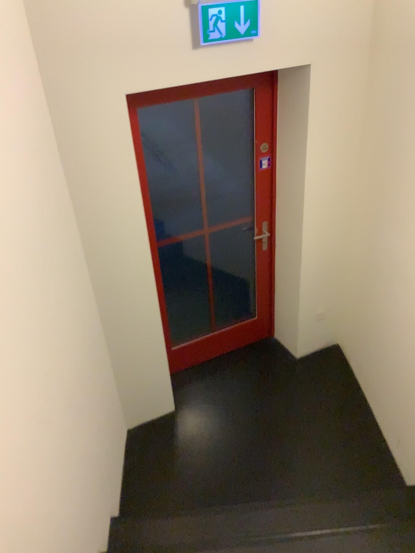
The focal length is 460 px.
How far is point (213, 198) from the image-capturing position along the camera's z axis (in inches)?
160

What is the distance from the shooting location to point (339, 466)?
2771 mm

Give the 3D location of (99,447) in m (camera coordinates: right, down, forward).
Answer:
(-0.54, 0.90, 2.35)

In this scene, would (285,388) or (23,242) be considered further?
(285,388)

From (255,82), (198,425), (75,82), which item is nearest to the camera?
(75,82)

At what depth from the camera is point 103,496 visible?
2.36 metres

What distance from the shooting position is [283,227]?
3.22 m

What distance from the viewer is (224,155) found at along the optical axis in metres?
3.96

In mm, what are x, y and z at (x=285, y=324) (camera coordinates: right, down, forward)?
(615, 418, 3627)

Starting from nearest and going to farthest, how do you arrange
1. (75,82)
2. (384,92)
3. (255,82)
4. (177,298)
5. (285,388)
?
(75,82) → (384,92) → (255,82) → (285,388) → (177,298)

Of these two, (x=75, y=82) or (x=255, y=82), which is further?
(x=255, y=82)

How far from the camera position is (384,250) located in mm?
2619

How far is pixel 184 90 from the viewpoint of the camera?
2.35 m

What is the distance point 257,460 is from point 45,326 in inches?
69.2

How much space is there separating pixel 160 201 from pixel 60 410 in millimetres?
2739

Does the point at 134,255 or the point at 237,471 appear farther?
the point at 237,471

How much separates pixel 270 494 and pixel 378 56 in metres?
2.46

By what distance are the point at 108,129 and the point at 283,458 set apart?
84.6 inches

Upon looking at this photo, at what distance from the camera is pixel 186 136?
417 cm

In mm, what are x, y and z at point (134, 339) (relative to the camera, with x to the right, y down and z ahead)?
(-435, 411, 2781)

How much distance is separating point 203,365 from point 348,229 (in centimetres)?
148

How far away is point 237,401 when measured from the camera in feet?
10.7

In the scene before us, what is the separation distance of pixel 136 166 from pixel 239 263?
217 cm
